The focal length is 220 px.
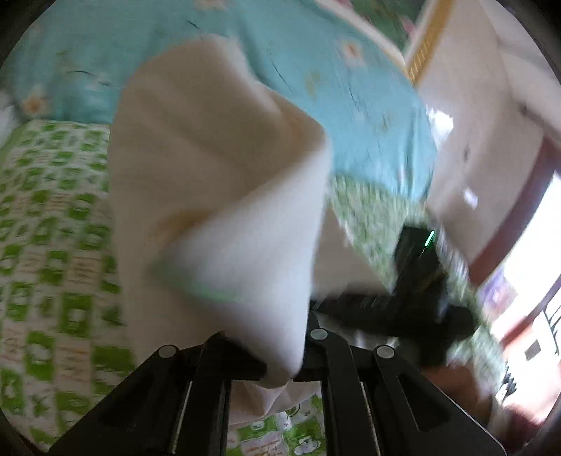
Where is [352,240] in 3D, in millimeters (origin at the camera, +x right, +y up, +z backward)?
(140, -8, -382)

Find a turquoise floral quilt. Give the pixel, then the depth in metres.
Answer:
[368,88], 0.409 metres

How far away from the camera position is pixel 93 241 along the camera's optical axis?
0.172m

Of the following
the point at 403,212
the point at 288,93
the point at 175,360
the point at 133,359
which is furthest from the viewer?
the point at 403,212

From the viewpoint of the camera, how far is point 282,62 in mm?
306

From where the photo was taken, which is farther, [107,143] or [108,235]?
[107,143]

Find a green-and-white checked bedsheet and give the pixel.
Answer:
(45, 225)

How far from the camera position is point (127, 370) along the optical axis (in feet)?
0.378

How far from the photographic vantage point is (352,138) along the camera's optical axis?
482 mm

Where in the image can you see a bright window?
[526, 246]

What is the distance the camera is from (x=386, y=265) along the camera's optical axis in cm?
37.1

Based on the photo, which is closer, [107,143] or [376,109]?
[107,143]

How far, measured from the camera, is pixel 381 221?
48.0 centimetres

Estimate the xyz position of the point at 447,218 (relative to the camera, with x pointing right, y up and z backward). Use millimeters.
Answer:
(1404, 140, -1364)

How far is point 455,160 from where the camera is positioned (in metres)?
0.958

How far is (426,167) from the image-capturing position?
2.156ft

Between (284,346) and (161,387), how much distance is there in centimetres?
4.6

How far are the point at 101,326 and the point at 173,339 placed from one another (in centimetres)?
7.7

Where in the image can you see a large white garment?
[217,196]

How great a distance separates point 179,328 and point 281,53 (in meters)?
0.437

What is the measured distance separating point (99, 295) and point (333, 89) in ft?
1.742
